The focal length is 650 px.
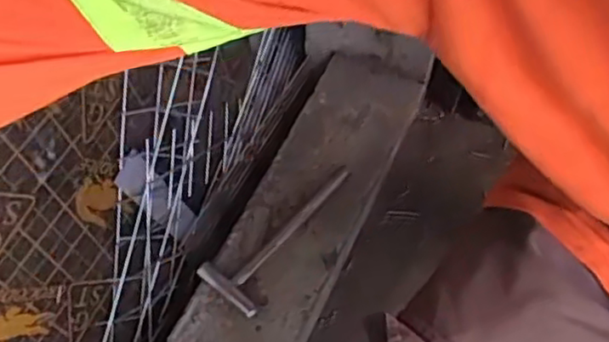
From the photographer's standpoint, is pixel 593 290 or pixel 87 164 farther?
pixel 87 164

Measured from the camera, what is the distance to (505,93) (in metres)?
0.304

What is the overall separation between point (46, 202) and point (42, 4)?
452 mm

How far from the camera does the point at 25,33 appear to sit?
10.96 inches

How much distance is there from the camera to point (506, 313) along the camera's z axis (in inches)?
16.31

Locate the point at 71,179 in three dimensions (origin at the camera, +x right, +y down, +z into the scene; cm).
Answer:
(-25.6, 1.0, 70.9)

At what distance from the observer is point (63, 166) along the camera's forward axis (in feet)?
2.264

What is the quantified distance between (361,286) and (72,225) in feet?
1.338

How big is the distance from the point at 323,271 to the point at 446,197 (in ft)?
0.857

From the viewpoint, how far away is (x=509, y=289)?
0.426 metres

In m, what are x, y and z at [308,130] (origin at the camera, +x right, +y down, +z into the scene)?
(0.006, -0.058, 0.936)

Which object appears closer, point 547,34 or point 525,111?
point 547,34

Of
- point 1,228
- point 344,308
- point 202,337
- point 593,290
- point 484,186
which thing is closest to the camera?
point 593,290

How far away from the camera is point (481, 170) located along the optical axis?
1017 mm

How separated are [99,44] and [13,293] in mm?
484

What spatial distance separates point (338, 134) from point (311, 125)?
0.133 ft

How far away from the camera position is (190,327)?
0.807 m

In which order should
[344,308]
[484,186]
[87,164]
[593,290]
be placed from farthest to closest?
[484,186], [344,308], [87,164], [593,290]

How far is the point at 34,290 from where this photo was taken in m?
0.706

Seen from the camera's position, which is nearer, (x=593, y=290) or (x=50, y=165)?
(x=593, y=290)

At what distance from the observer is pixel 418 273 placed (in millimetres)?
934

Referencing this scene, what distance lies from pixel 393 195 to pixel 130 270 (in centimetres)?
40.5

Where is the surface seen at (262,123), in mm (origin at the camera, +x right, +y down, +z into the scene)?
(-62, -70, 960)
